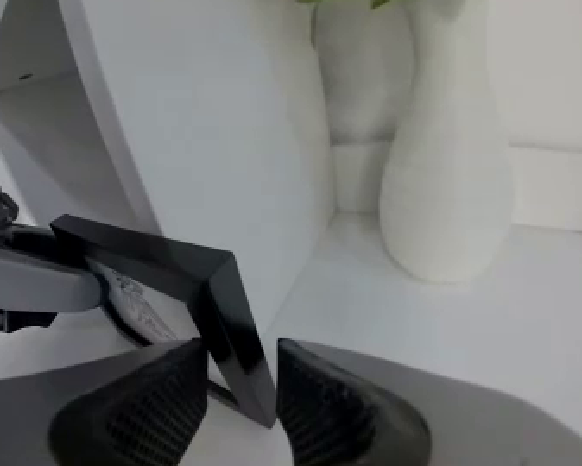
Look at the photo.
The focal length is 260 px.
how far away is point (x=85, y=126) from the camera in this shot
I need it in centimetres. Round it.
=> 25
Depth of point (x=342, y=314) minus depth of point (x=425, y=363)? I need it in centimetres. Round it.
=> 4
How far does the camera sit from point (x=391, y=106)? I need it in centimetres. Round it.
=> 24
Which sits in front relative to the camera, point (x=225, y=195) or point (x=204, y=61)?
=> point (x=204, y=61)
10 centimetres — is point (x=278, y=235) closer than that to the camera? Write 1 for yes and 0 for no.
=> 0
Compute the norm of the vector from point (x=225, y=195) to point (x=278, y=235). I need it in centimetres. Round it.
=> 7
